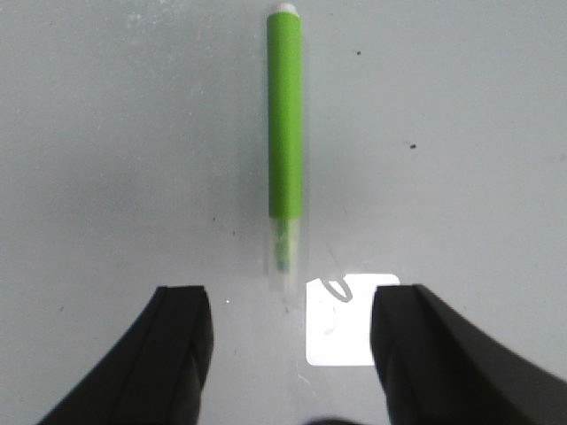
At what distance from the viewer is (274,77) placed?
0.212 metres

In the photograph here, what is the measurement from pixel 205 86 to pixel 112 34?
51 mm

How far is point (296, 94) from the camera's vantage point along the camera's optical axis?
213 mm

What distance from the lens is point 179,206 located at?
0.715 ft

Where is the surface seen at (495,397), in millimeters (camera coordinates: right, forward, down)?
(34, 70, 31)

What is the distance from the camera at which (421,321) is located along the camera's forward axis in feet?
0.314

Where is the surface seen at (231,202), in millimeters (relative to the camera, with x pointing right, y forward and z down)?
(-25, 218, 0)

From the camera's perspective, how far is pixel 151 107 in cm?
21.6

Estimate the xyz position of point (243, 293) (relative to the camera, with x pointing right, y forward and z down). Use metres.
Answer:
(-0.019, 0.220, 0.046)

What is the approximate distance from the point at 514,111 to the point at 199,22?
16.2 cm

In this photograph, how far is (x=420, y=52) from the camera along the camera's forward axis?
0.717ft

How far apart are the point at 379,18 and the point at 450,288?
14.0 centimetres

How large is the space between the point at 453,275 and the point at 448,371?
15.1 cm

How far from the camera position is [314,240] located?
8.66 inches

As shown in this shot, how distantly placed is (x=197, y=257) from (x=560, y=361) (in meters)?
0.192

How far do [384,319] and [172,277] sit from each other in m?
0.142

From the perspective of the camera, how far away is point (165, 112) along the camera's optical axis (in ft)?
0.710

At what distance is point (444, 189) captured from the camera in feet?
0.724
